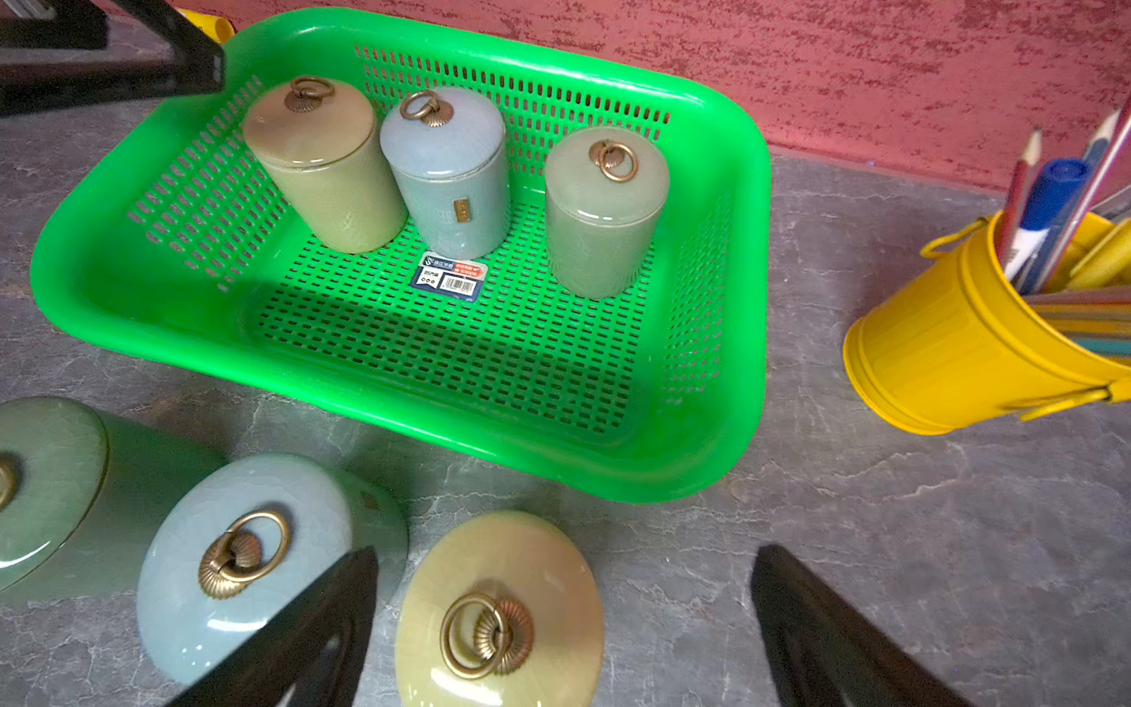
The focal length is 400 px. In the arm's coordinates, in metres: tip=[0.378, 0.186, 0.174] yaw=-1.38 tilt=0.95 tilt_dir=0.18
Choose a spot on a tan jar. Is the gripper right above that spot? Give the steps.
Tan jar: at (551, 588)
Spot straight below the gripper: (556, 572)
Gap right in the picture ~ -0.002 m
Gap up in the picture ~ -0.006 m
Picture right, in the arm's axes = (cos(yaw), sin(yaw)) = (cos(-1.38), sin(-1.38)) = (0.190, -0.982)
Picture up, in the arm's axes = (-sin(yaw), cos(yaw)) = (0.982, 0.190)
Move = gap right * picture right + gap up * picture up = -0.002 * (0.190, -0.982) + (-0.006) * (0.982, 0.190) = (-0.006, 0.001) m
Goal = tip + move = (0.378, 0.186) + (-0.006, 0.001) = (0.372, 0.187) m
Length of the move = sqrt((-0.006)**2 + 0.001**2) = 0.006 m
Lined up (within 0.02 m)? 0.006 < 0.02, so yes
